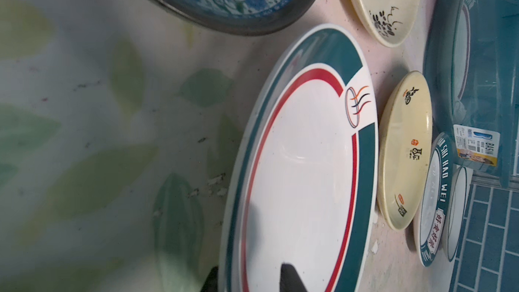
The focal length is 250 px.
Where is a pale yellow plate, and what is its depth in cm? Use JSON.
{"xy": [406, 121], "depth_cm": 28.5}
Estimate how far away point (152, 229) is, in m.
0.097
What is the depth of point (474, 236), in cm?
75.7
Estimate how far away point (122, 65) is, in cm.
8.5
